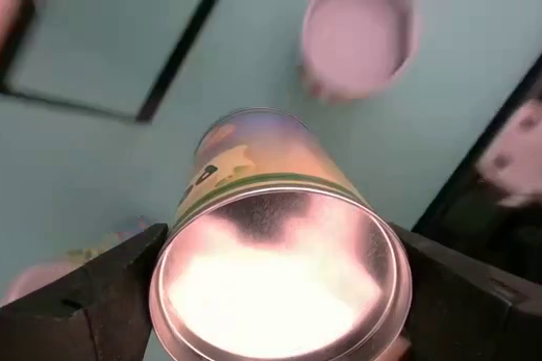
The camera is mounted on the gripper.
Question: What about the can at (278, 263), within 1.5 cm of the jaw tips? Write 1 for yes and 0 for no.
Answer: 0

